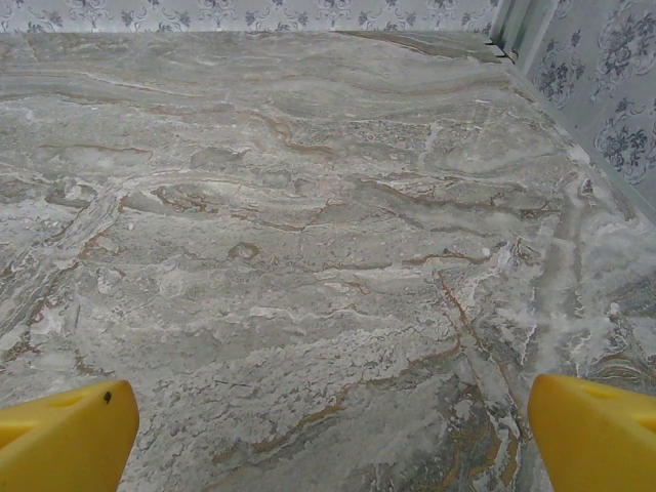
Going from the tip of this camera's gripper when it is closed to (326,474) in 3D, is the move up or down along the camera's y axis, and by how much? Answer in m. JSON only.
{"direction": "down", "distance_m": 0.043}

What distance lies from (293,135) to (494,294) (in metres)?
0.159

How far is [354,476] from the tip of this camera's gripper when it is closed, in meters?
0.062

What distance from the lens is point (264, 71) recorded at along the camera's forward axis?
320mm

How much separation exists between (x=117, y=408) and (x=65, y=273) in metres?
0.126

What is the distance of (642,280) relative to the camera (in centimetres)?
20.1

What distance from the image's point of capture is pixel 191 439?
141mm

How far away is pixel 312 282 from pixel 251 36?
27.7 cm

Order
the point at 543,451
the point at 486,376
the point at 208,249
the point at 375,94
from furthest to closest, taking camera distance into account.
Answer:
1. the point at 375,94
2. the point at 208,249
3. the point at 486,376
4. the point at 543,451

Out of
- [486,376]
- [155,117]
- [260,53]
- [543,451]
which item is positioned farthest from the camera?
[260,53]

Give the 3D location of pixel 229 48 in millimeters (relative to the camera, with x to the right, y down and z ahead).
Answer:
(-86, -170, 342)

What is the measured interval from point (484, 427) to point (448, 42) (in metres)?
0.353

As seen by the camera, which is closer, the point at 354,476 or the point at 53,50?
the point at 354,476

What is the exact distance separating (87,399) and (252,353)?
8.8 cm

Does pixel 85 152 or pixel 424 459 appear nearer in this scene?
pixel 424 459

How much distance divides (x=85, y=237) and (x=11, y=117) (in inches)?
5.21

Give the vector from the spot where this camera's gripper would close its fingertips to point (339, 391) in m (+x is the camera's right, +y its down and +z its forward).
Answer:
(0.003, 0.021, 0.062)

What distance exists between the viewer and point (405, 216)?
0.221 m

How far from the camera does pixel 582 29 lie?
361 mm

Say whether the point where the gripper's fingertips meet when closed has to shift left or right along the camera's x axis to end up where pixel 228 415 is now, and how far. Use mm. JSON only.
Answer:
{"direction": "left", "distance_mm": 39}

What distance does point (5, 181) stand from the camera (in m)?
0.220

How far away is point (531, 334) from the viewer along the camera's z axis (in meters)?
0.177

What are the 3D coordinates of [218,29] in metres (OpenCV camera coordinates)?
(-0.109, -0.213, 0.390)

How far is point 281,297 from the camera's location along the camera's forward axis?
0.182m

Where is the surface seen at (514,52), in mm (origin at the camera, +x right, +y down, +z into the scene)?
(203, -213, 436)

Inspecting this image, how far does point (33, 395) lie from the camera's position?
0.485 ft
